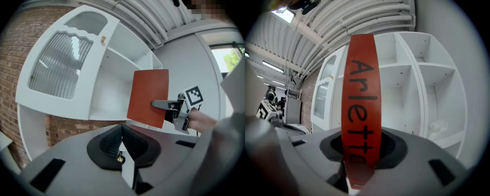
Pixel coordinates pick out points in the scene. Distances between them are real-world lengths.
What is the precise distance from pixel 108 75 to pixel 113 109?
0.293 meters

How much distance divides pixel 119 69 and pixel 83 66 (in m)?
0.279

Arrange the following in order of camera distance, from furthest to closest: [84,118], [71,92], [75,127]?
[75,127], [71,92], [84,118]

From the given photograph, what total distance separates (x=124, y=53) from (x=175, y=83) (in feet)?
2.781

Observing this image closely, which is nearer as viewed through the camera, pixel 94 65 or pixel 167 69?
pixel 94 65

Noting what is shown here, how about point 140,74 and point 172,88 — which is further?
point 172,88

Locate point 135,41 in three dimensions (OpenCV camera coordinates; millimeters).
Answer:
(116, -502, 408)

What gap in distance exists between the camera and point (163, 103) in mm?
194

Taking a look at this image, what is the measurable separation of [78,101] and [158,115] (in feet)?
0.957

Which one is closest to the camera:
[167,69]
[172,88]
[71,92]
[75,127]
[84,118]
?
[84,118]

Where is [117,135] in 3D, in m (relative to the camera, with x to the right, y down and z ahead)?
(-0.008, 0.063, 0.093)

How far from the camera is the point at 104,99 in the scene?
18.68 inches

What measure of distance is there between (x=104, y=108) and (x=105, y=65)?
1.065 ft

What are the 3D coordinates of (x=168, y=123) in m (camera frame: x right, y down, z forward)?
(0.677, 0.373, 0.734)

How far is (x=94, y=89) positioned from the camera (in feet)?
1.415

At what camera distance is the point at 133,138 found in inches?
3.02

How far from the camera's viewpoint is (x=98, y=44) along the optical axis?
0.188 metres

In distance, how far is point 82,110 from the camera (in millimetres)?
173

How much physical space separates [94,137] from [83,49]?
15.02 inches

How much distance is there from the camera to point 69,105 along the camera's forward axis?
0.150 m

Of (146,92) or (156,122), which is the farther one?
(146,92)

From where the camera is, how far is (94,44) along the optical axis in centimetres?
17.9

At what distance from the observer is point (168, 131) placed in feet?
2.313
